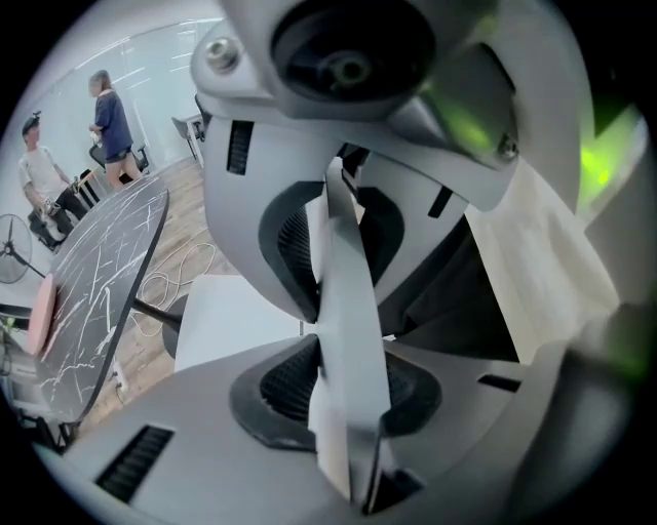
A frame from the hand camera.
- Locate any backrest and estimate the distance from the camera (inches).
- x=348, y=297, 2.4 in
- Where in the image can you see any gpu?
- Gpu not visible
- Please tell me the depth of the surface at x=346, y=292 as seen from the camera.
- 2.4 in
